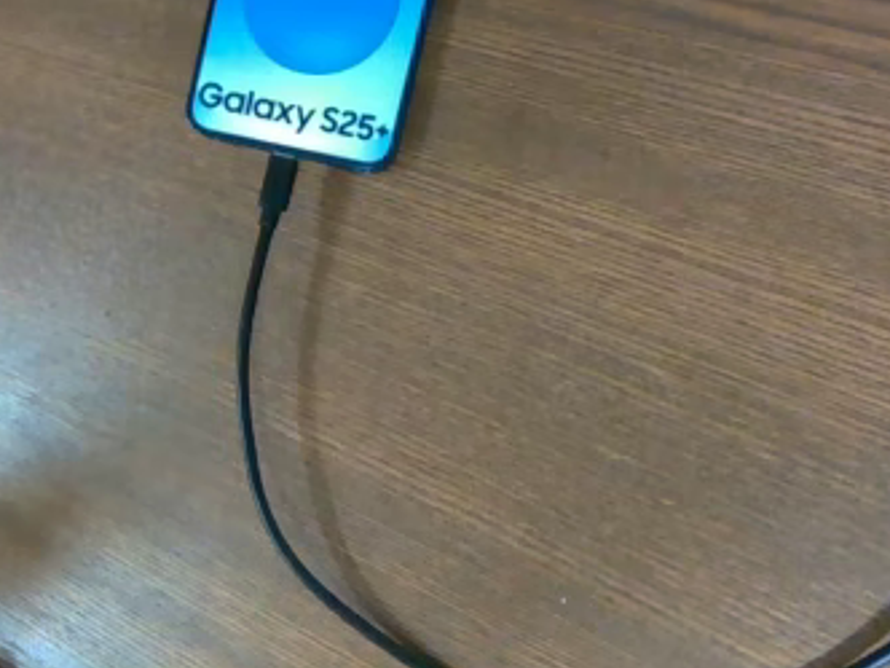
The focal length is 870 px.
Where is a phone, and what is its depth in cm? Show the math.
Location: (320, 9)
Endpoints: (210, 16), (416, 63)
Span in the image = √((416 - 210)² + (63 - 16)²) = 211 px
Real span ≈ 7.6 cm
Distance = focal length × real span / span in the image = 870 × 7.6 / 211 = 31.3 cm
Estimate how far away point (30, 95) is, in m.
0.374
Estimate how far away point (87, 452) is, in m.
0.354
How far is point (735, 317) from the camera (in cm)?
26.4
